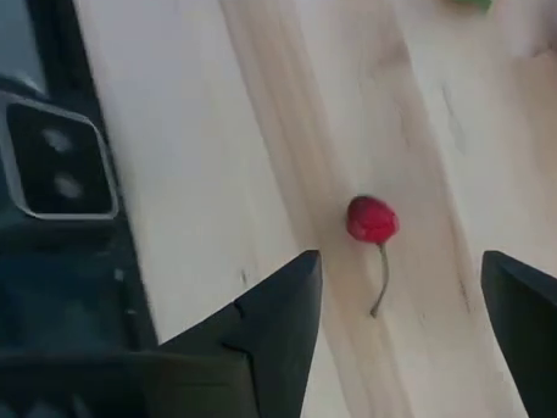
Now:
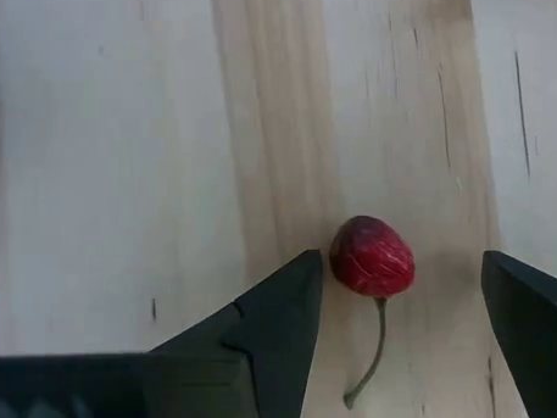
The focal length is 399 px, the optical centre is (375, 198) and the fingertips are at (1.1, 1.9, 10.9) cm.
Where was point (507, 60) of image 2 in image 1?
[437, 83]
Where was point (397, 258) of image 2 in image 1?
[385, 215]
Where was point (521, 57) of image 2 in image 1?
[446, 80]
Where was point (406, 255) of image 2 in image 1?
[391, 213]
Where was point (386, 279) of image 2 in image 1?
[381, 228]
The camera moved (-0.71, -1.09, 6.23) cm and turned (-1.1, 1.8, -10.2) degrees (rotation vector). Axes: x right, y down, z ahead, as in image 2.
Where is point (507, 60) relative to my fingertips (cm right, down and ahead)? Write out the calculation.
Same point in image 1: (437, 83)
Lens distortion: small
Corrected for the turn = (437, 83) rotated by (1.1, -1.8, 10.2) degrees = (445, 87)
Parallax in x = 445 − 507 = -62 px
Pixels from centre = 445 − 375 = 70 px
Depth = (focal length × move right − pixels from centre × move ahead) / parallax = (399 × (-0.71) − 70 × 6.23) / (-62) = (-283.29 − 436.1) / (-62) = -719.39 / (-62) = 11.6 cm
Right of the camera = (x − centre x) × depth / focal length = (507 − 375) × 11.6 / 399 = 3.8 cm
Down from the camera = (y − centre y) × depth / focal length = (60 − 198) × 11.6 / 399 = -4.0 cm
From the fingertips = (right, down, depth) − fingertips = (3.8, -4.0, 11.6) − (1.1, 1.9, 10.9) = (2.7, -5.9, 0.7) cm
Is that point where the fingertips would close? no
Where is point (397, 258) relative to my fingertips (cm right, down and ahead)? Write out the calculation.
Same point in image 1: (385, 215)
Lens distortion: small
Corrected for the turn = (385, 215) rotated by (1.1, -1.8, 10.2) degrees = (370, 208)
Parallax in y = 208 − 258 = -50 px
Pixels from centre = 208 − 198 = 10 px
Depth = (focal length × move down − pixels from centre × move ahead) / parallax = (399 × (-1.09) − 10 × 6.23) / (-50) = (-434.91 − 62.3) / (-50) = -497.21 / (-50) = 9.9 cm
Right of the camera = (x − centre x) × depth / focal length = (397 − 375) × 9.9 / 399 = 0.5 cm
Down from the camera = (y − centre y) × depth / focal length = (258 − 198) × 9.9 / 399 = 1.5 cm
From the fingertips = (right, down, depth) − fingertips = (0.5, 1.5, 9.9) − (1.1, 1.9, 10.9) = (-0.6, -0.4, -1.0) cm
Is that point where the fingertips would close? yes
